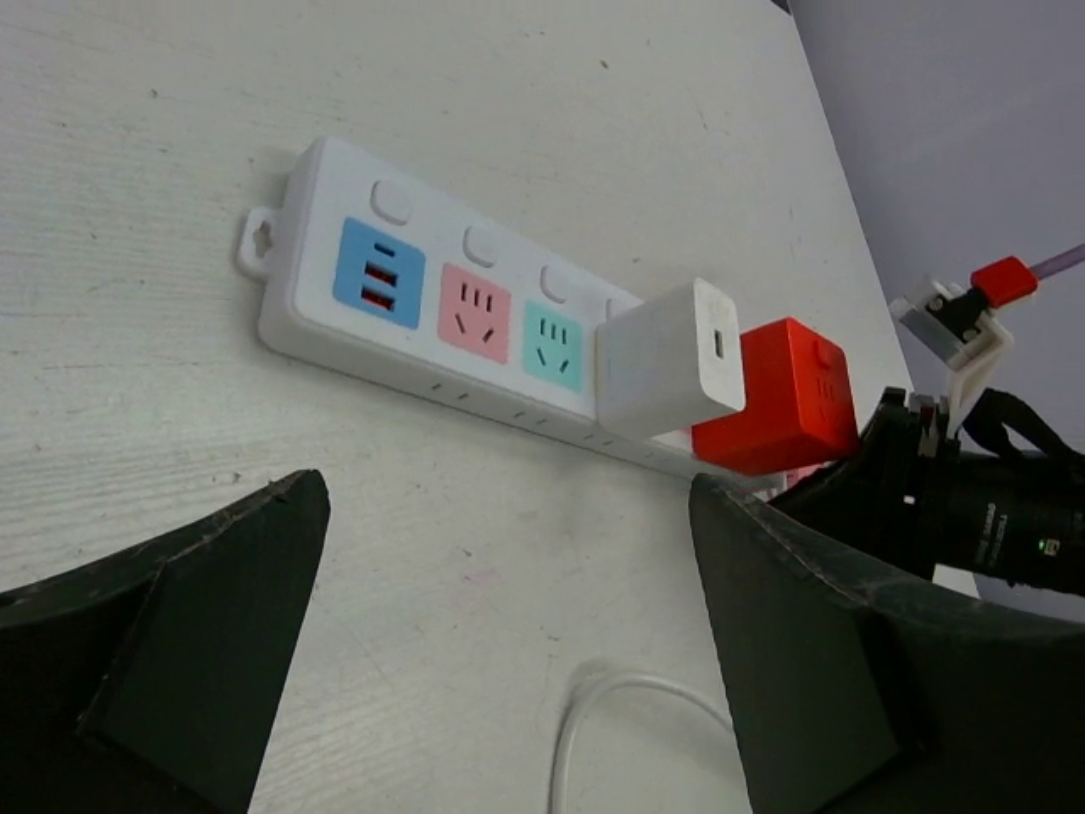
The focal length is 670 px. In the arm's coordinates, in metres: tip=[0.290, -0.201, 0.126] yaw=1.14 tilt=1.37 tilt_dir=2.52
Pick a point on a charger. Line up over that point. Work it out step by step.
Charger: at (662, 360)
Where the gripper would land: (300, 558)
Gap right in the picture ≈ 0.109 m
Gap up in the picture ≈ 0.085 m
Picture right, in the arm's axes = (cos(yaw), sin(yaw)) = (cos(1.14), sin(1.14)) = (0.418, 0.909)
Picture up, in the arm's axes = (-sin(yaw), cos(yaw)) = (-0.909, 0.418)
Move = gap right · picture right + gap up · picture up = 0.109 · (0.418, 0.909) + 0.085 · (-0.909, 0.418) = (-0.032, 0.135) m
Target = tip + move = (0.290, -0.201) + (-0.032, 0.135) = (0.258, -0.066) m
Length of the move = √((-0.032)² + 0.135²) = 0.139 m
Lined up already (within 0.02 m)? 0.139 ≥ 0.02, so no
